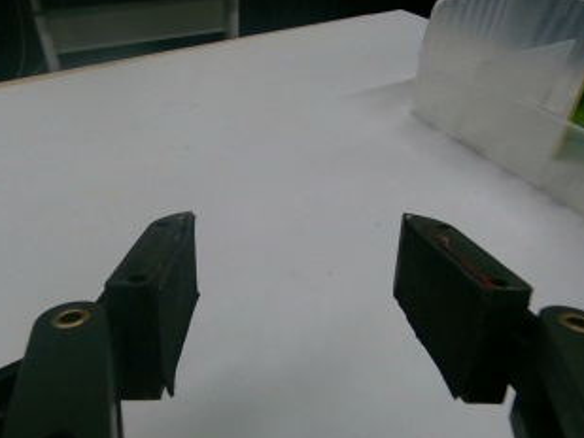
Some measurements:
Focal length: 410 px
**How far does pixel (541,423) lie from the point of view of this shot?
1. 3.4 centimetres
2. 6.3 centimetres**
2.

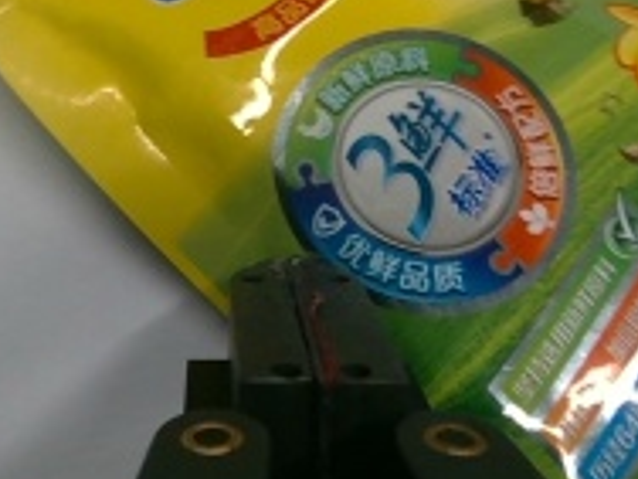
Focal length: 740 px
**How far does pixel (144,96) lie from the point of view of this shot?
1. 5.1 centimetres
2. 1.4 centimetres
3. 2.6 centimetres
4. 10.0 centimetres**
4.

